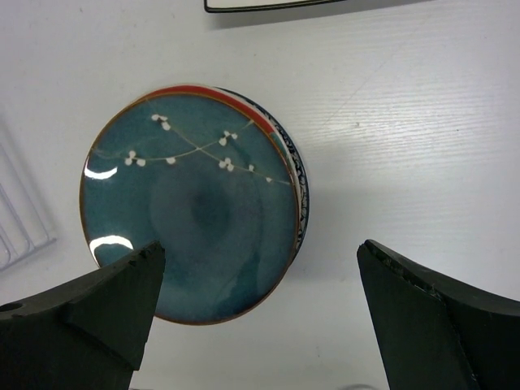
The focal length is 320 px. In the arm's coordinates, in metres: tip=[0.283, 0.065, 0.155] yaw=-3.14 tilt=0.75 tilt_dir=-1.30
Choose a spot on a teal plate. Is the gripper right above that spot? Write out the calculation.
Teal plate: pixel (187, 171)
Where the gripper would land: (295, 207)
Offset right in the image ≈ -0.100 m
Offset up in the image ≈ 0.029 m
Image right, in the arm's axes = (cos(yaw), sin(yaw)) = (cos(-3.14), sin(-3.14)) = (-1.000, -0.002)
Image up, in the arm's axes = (-sin(yaw), cos(yaw)) = (0.002, -1.000)
Move = offset right × image right + offset up × image up = -0.100 × (-1.000, -0.002) + 0.029 × (0.002, -1.000) = (0.100, -0.029) m
New position = tip + move = (0.283, 0.065) + (0.100, -0.029) = (0.383, 0.036) m
Distance to move = √(0.100² + (-0.029)²) = 0.104 m
Lined up (within 0.02 m)? 0.104 ≥ 0.02, so no
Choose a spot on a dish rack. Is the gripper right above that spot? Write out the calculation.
Dish rack: pixel (26, 227)
Where the gripper would land: (295, 207)
Offset right in the image ≈ -0.334 m
Offset up in the image ≈ -0.039 m
Image right, in the arm's axes = (cos(yaw), sin(yaw)) = (cos(-3.14), sin(-3.14)) = (-1.000, -0.002)
Image up, in the arm's axes = (-sin(yaw), cos(yaw)) = (0.002, -1.000)
Move = offset right × image right + offset up × image up = -0.334 × (-1.000, -0.002) + (-0.039) × (0.002, -1.000) = (0.334, 0.040) m
New position = tip + move = (0.283, 0.065) + (0.334, 0.040) = (0.617, 0.105) m
Distance to move = √(0.334² + 0.040²) = 0.336 m
Lined up (within 0.02 m)? 0.336 ≥ 0.02, so no
